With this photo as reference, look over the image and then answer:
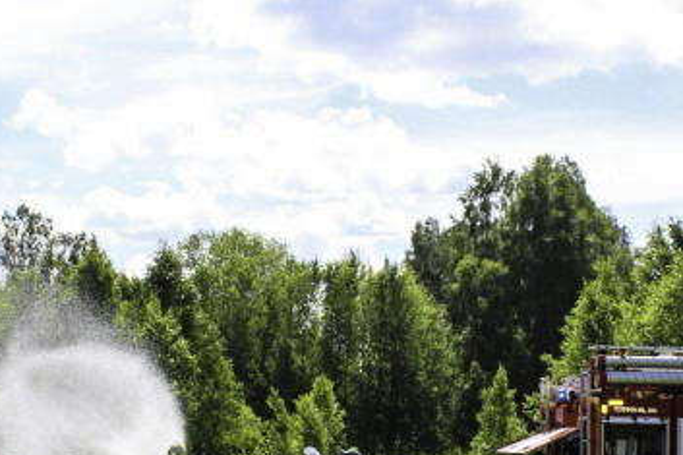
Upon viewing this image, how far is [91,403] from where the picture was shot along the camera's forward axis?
168 feet

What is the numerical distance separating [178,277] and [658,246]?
87.7 feet

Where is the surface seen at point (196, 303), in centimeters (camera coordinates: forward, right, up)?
(7880, -879, -461)

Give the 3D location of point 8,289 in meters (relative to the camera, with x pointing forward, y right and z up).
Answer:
(73.40, -18.68, -3.52)

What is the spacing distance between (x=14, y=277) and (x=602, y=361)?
5996cm

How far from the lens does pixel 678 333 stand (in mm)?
46010

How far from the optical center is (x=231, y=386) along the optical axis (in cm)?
6422

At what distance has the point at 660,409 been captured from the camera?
18.9m

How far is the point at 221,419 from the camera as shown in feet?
202

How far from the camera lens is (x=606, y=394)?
1898 centimetres

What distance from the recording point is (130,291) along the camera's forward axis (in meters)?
65.4

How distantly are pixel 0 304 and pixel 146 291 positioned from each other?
9.17 metres

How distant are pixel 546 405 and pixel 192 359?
38.6m

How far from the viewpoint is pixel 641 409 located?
18935mm

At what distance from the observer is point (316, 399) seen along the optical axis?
6108 centimetres

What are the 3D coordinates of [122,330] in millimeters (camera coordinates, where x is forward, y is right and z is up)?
(57010, -9579, -4520)
